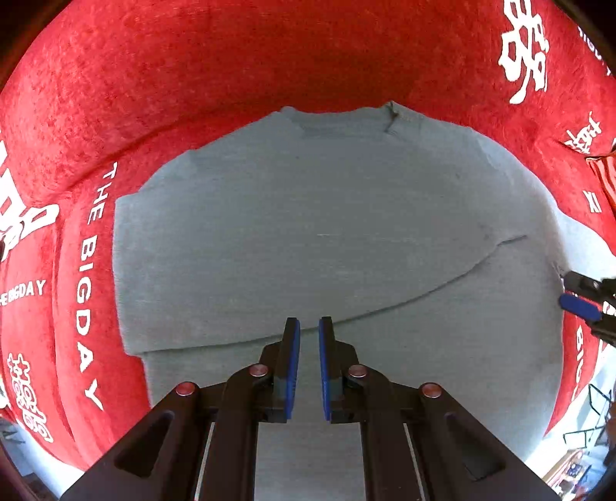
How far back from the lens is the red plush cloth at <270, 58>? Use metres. 0.165 m
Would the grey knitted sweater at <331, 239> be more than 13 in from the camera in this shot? No
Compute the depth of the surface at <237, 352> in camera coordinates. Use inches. 6.0 in
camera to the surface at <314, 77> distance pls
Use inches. 8.0 in
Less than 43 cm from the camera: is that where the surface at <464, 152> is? Yes
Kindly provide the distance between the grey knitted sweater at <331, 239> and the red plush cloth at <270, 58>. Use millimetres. 188 mm
